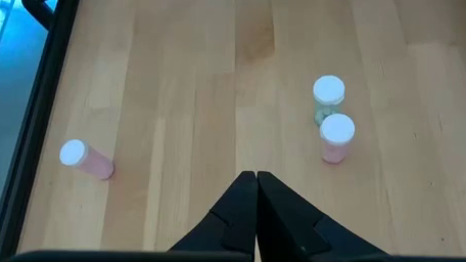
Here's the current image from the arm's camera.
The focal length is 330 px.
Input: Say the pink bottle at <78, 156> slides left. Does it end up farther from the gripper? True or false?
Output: true
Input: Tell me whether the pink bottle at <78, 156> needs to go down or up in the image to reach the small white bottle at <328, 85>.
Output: up
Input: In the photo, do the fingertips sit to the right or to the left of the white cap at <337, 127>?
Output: left
